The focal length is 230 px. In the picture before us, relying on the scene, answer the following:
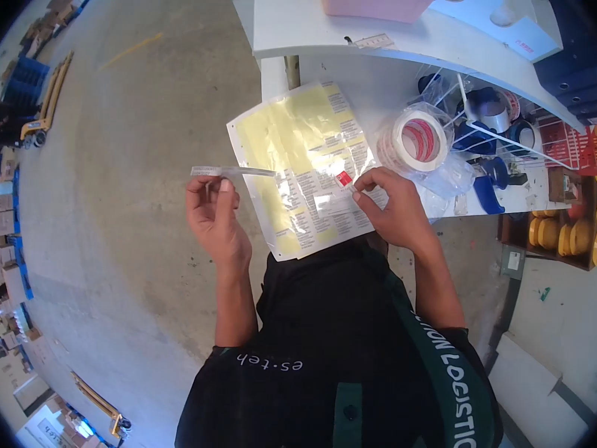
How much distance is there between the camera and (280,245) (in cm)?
46.3

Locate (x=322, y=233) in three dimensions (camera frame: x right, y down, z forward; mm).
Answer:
(47, 19, 449)

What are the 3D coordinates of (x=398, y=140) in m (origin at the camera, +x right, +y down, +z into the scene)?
(0.165, -0.137, 0.335)

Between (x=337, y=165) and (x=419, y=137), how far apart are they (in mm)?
182

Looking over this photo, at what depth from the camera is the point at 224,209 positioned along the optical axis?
0.245 meters

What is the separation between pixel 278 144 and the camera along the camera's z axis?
0.431 meters

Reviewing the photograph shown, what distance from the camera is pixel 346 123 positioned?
1.355 ft

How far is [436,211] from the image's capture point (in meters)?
0.431

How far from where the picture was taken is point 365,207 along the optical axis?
299mm

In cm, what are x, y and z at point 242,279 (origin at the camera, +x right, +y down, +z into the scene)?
(-7.9, 7.8, 30.9)

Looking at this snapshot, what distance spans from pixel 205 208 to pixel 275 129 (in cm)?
24.1

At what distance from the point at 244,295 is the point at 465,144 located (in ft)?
1.670

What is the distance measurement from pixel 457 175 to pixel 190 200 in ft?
1.609

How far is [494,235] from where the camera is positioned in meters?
1.256

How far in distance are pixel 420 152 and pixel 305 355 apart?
1.440 feet

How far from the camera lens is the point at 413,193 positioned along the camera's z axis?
0.269 m

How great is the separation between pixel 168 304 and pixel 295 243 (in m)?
1.476

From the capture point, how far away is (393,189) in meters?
0.267
